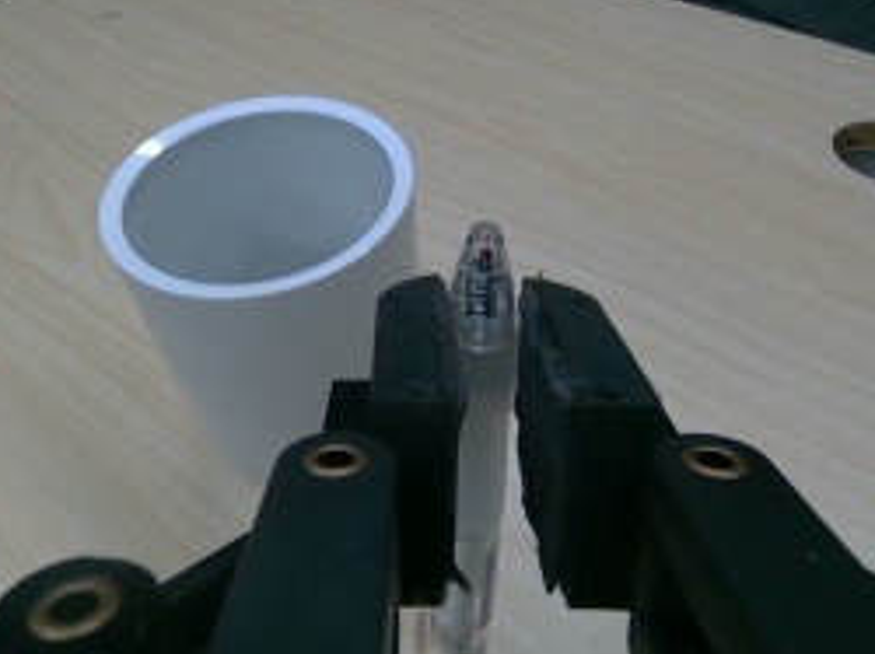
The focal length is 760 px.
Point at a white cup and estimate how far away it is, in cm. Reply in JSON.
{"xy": [260, 211], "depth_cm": 25.7}
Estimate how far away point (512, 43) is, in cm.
43.9
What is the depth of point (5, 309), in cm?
31.5
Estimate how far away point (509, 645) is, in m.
0.212
